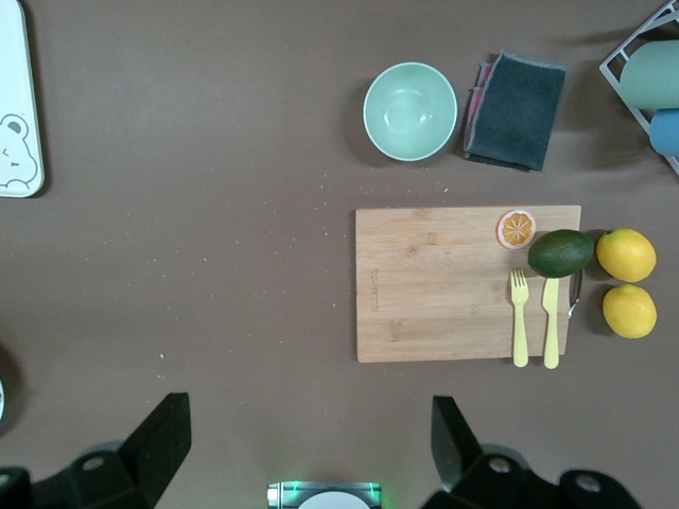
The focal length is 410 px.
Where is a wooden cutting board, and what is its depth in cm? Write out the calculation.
Location: (432, 265)
Edges: (467, 208), (470, 357)
Span in the image = sqrt((470 - 467)^2 + (357 - 208)^2) = 149 px
Real span ≈ 23.4 cm
Distance from the camera = focal length * real span / span in the image = 410 * 23.4 / 149 = 64.4 cm
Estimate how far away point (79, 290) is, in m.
0.616
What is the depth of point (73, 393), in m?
0.655
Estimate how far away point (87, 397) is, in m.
0.657
